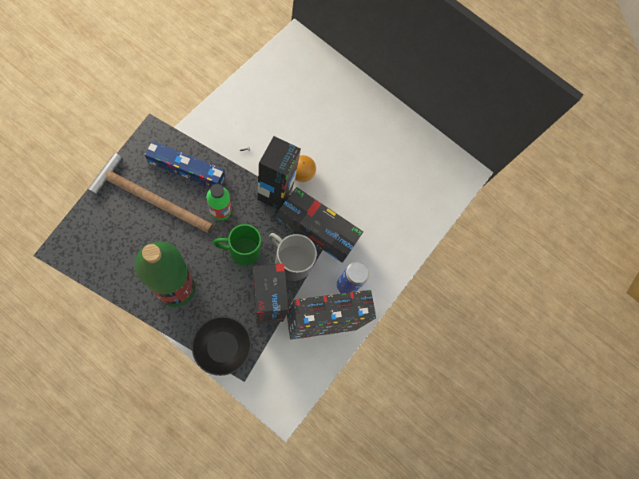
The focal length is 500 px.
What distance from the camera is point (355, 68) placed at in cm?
141.0

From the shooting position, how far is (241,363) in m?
1.098

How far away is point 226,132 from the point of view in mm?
1297

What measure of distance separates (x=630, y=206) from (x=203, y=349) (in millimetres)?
2258

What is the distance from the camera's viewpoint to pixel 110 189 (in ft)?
3.972

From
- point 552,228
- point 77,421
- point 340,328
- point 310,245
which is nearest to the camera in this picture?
point 340,328

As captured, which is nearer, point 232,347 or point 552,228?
point 232,347

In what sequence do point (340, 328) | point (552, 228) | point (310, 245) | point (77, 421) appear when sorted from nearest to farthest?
point (340, 328) < point (310, 245) < point (77, 421) < point (552, 228)

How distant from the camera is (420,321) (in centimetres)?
212.4

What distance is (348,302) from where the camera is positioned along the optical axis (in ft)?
3.271

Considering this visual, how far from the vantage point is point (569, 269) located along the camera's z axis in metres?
2.290

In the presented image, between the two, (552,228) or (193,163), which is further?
(552,228)

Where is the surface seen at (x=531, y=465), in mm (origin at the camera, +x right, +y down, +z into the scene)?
(857, 915, 2006)

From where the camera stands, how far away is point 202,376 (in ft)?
6.373

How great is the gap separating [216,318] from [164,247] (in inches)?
10.28

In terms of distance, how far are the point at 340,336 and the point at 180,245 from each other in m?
0.440

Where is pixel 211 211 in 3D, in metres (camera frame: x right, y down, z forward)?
(-0.257, -0.067, 1.181)

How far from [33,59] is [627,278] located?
9.543 feet

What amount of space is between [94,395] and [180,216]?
106.8cm

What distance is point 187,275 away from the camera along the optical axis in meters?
1.019

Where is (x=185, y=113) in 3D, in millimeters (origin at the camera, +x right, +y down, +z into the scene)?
(-611, -574, 2268)

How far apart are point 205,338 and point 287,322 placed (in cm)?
19.0
